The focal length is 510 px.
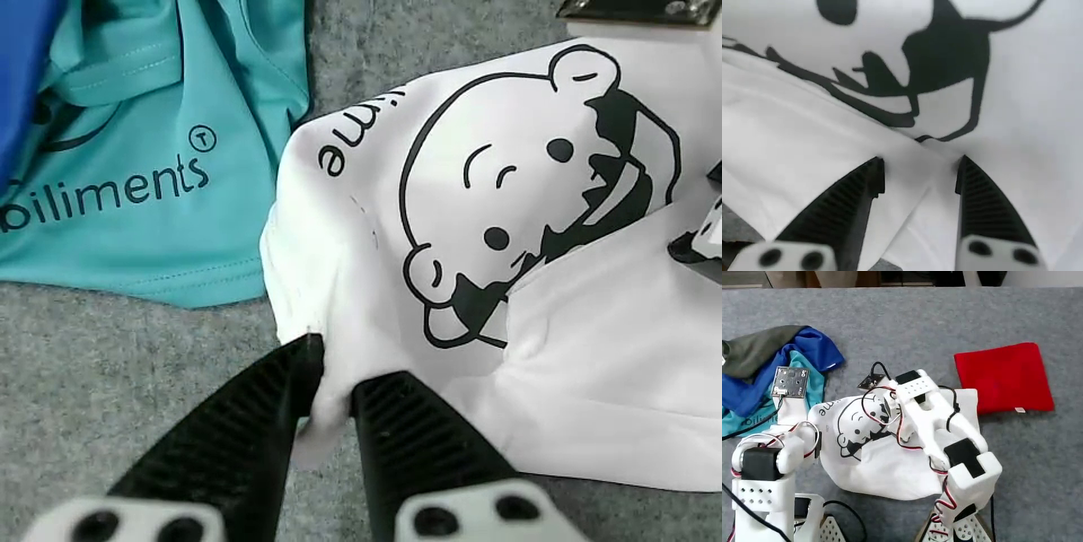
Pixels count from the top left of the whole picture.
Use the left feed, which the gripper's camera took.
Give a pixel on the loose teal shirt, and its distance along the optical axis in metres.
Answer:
(148, 136), 0.236 metres

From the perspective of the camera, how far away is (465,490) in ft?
0.265

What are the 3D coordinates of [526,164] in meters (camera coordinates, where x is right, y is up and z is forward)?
(0.076, 0.042, 0.216)

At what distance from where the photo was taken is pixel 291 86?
232mm

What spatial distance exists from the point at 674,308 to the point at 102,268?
25.6 cm

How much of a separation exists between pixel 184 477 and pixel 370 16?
22.6cm

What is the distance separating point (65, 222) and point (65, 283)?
2.8 centimetres

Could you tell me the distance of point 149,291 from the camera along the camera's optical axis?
0.767ft

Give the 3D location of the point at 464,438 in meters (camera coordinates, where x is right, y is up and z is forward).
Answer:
(0.021, -0.031, 0.093)

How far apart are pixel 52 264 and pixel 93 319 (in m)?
0.031

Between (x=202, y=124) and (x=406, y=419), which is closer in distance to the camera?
(x=406, y=419)

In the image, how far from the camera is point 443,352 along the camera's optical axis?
22.2 cm

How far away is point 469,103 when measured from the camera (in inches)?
8.40

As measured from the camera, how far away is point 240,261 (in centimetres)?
23.7

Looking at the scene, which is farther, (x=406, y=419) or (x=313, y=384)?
(x=313, y=384)

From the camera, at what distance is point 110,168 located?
240 millimetres

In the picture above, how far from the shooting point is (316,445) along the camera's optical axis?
0.127 metres

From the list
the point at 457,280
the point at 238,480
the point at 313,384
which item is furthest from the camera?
the point at 457,280
